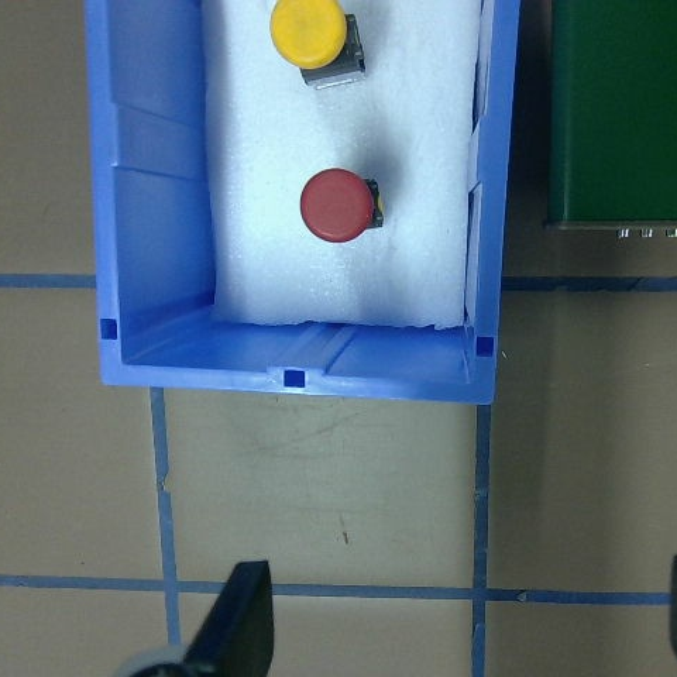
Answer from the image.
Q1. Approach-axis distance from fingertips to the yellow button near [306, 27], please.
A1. About 18 cm.

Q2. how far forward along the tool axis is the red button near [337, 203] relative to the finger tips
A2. About 19 cm.

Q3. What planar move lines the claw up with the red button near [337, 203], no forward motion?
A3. Left by 5 cm, then up by 11 cm.

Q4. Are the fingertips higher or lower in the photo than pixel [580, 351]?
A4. Lower.

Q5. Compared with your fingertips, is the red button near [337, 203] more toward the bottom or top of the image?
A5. Top.

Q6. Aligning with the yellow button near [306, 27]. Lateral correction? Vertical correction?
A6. Left by 7 cm, then up by 19 cm.

